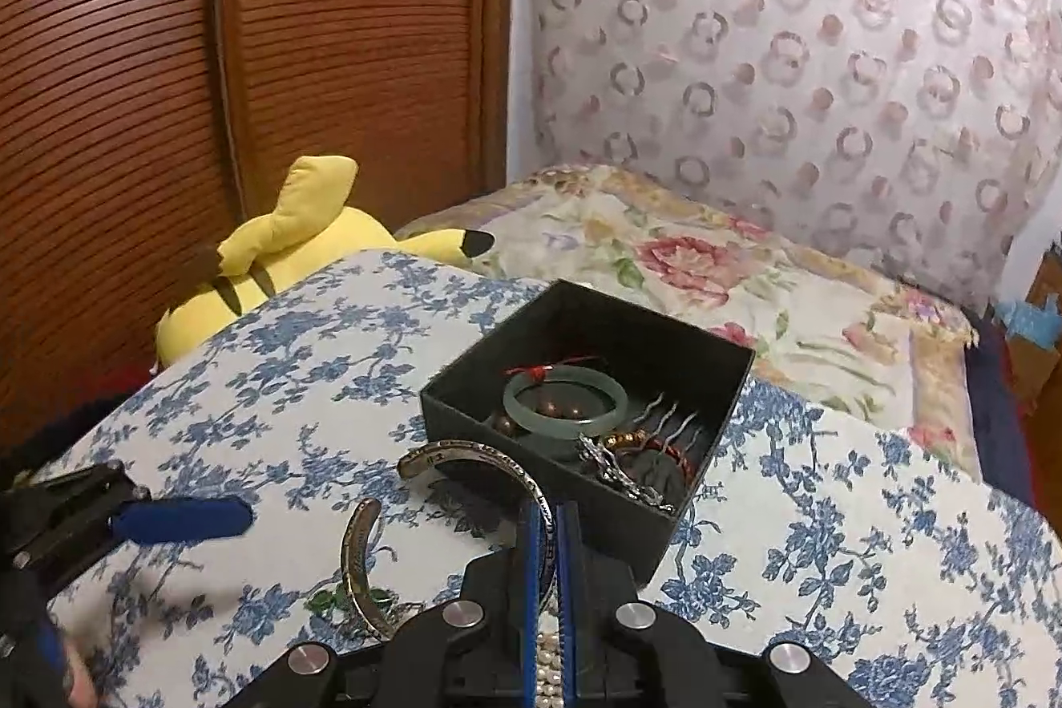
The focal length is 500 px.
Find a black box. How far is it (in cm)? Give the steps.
Position in the image: (650, 351)
Edges: (464, 352), (703, 471)
Span in the image = sqrt((703 - 464)^2 + (471 - 352)^2) = 267 px
Physical span ≈ 14.4 cm
Depth = focal length * physical span / span in the image = 500 * 14.4 / 267 = 27.0 cm
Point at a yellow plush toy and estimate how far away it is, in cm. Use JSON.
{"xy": [311, 228], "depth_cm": 61.6}
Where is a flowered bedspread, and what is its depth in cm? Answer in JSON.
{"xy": [823, 532], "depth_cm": 23.3}
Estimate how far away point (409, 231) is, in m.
1.005
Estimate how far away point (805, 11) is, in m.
1.239
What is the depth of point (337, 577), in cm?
21.0
